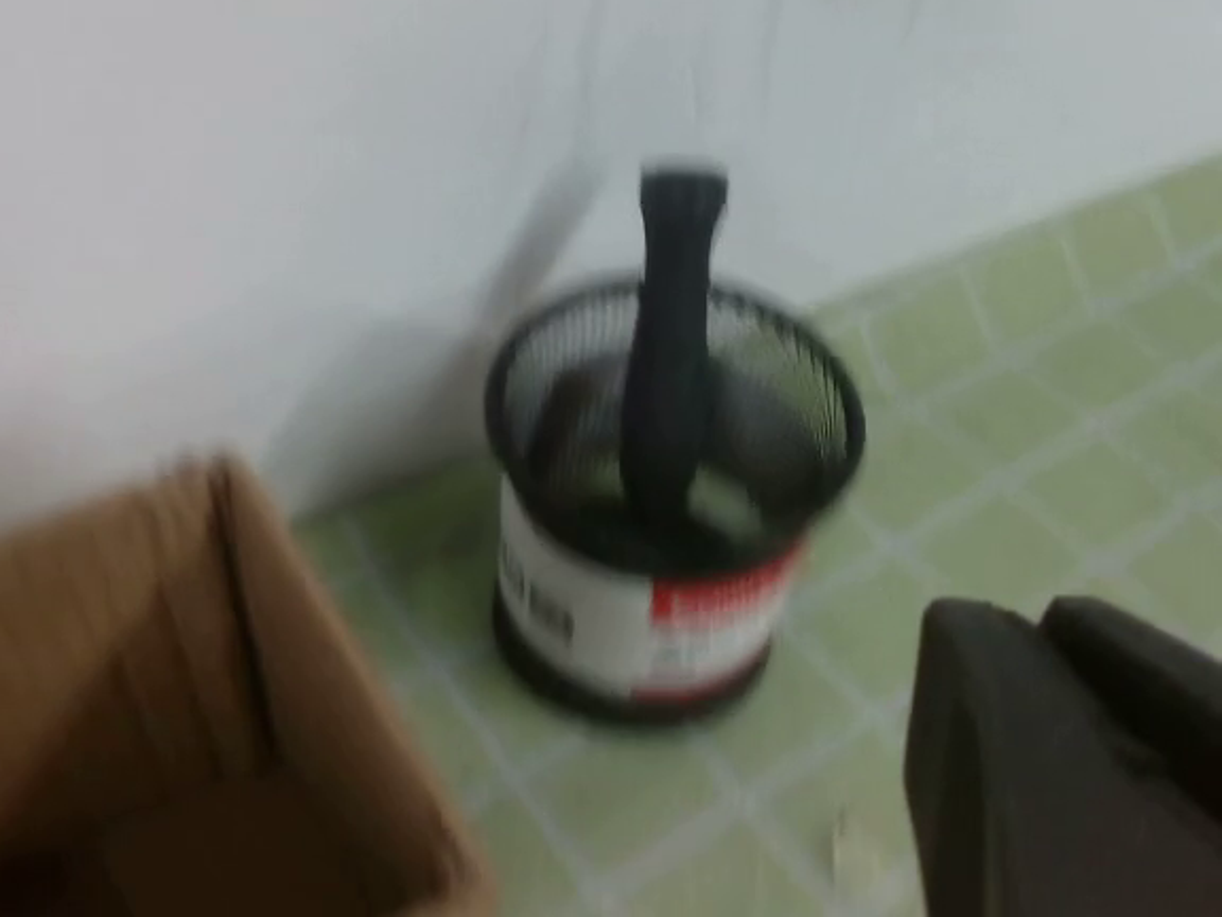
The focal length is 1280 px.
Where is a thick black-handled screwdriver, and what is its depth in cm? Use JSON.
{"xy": [671, 323], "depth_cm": 31.3}
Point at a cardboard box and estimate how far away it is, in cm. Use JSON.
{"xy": [121, 705], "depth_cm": 29.4}
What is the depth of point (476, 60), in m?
0.30
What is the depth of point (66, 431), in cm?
32.4
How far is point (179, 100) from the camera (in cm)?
27.7
